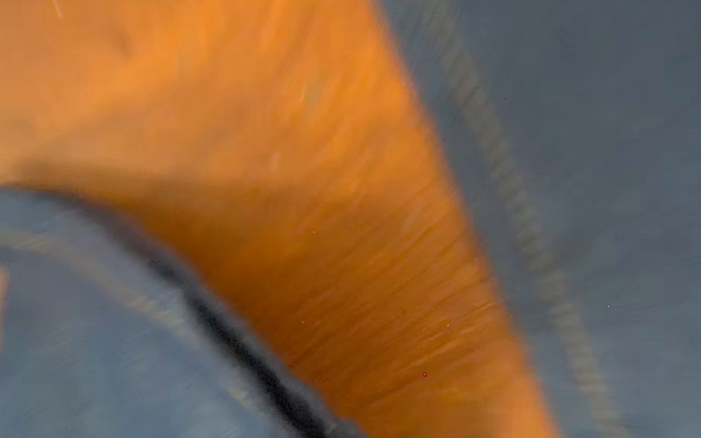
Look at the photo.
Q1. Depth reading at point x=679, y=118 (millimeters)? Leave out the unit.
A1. 145

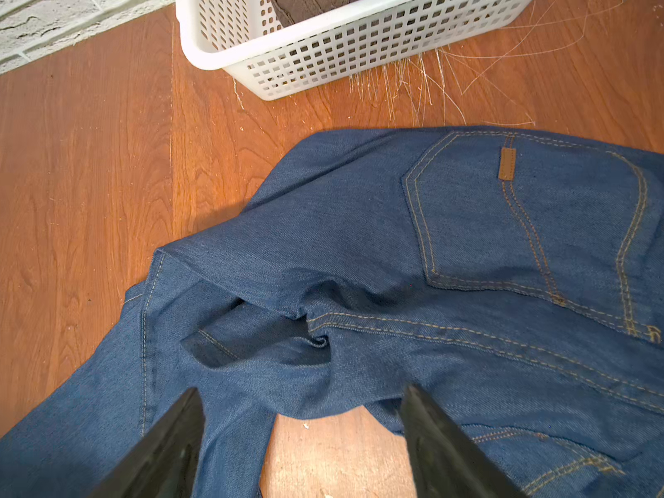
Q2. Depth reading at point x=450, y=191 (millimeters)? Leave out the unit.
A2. 273

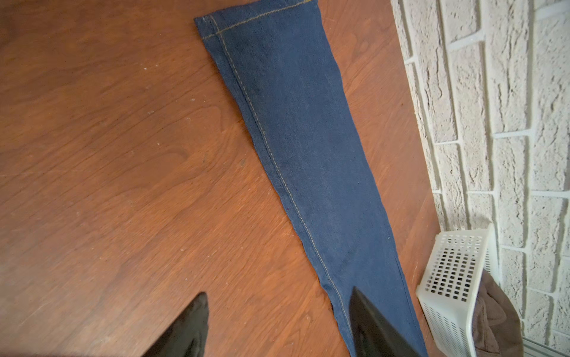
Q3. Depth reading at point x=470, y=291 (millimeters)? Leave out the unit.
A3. 411

